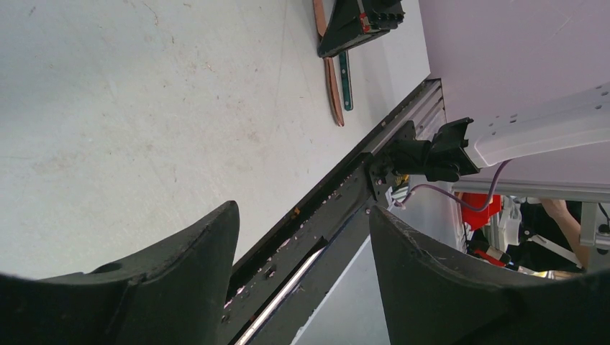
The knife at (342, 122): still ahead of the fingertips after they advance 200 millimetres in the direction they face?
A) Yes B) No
A)
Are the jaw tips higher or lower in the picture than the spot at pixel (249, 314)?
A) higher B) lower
A)
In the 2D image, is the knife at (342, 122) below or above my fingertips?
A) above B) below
A)
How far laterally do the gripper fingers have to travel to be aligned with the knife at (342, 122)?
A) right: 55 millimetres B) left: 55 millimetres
A)
